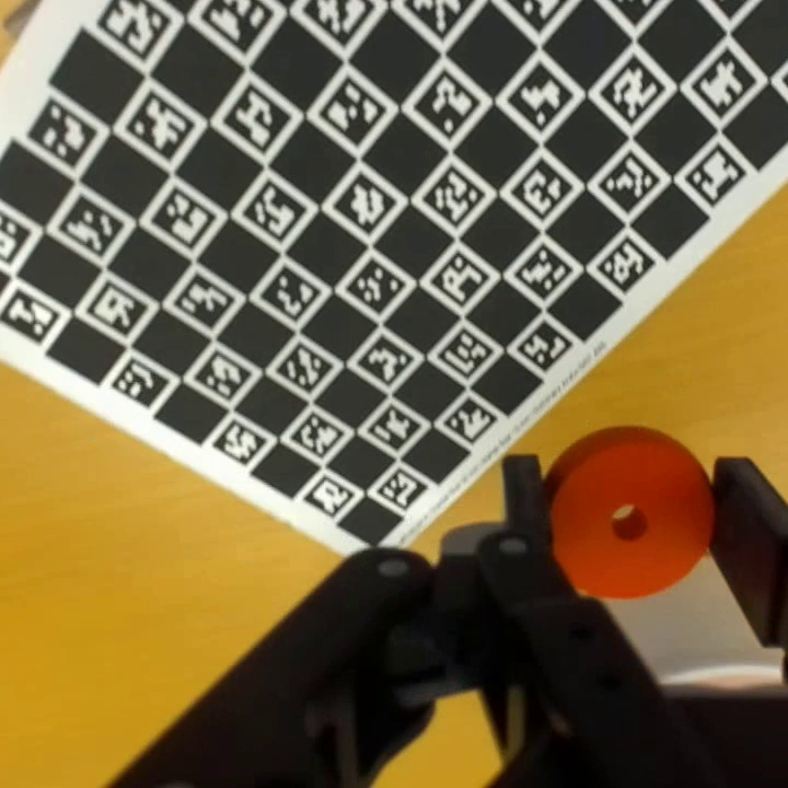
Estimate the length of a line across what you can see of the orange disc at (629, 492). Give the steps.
Physical size ≈ 3.5 cm
Opposite edges: (621, 427), (643, 595)
Size in the image = √((643 - 621)² + (595 - 427)²) = 169 px
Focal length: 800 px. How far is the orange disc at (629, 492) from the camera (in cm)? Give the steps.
Depth = focal length × physical size / size in the image = 800 × 3.5 / 169 = 16.6 cm
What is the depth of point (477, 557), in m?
0.123
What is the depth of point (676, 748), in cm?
7.6
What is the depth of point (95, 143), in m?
0.237
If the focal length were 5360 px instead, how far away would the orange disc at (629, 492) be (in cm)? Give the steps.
Depth = focal length × physical size / size in the image = 5360 × 3.5 / 169 = 111.0 cm
